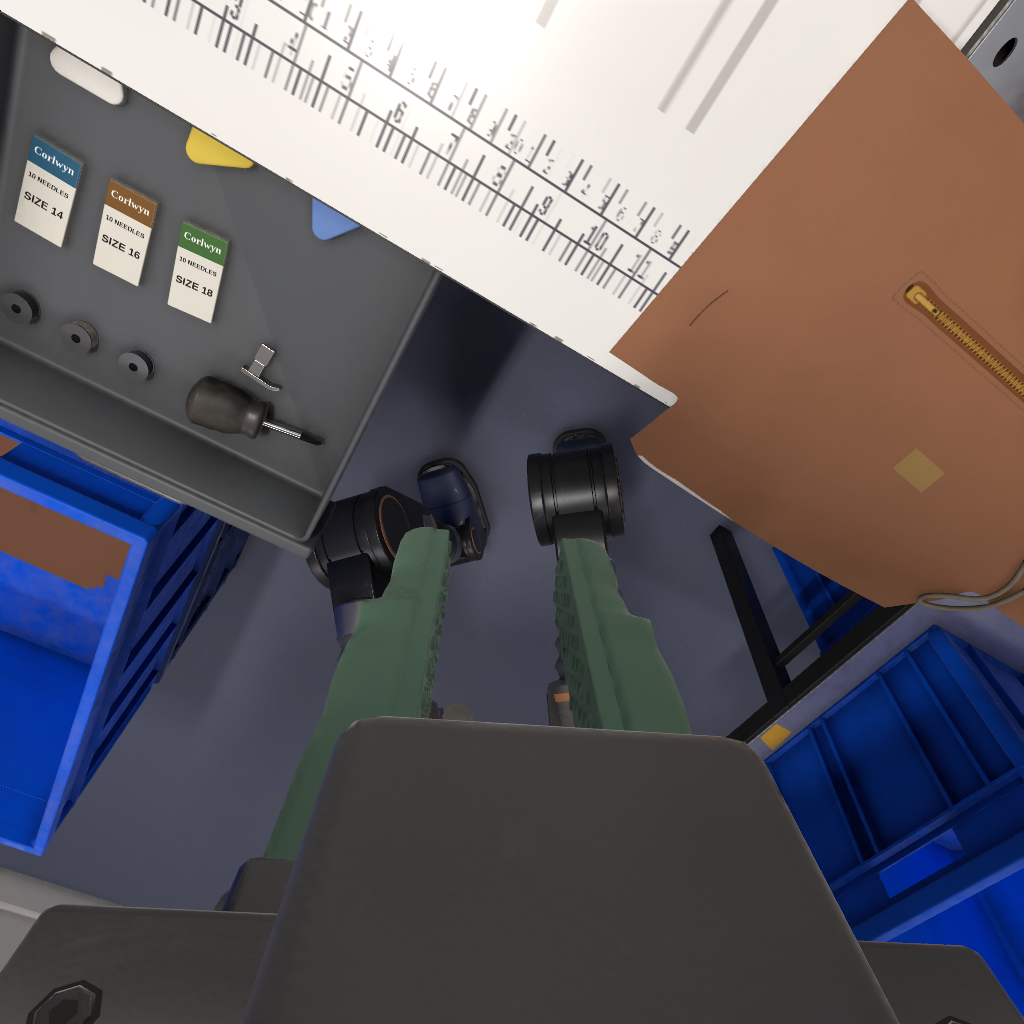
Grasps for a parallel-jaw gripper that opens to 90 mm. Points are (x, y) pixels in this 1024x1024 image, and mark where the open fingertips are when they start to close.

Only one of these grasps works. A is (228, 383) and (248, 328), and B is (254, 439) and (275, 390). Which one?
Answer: B

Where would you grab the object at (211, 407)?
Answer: [[232, 440], [254, 370]]

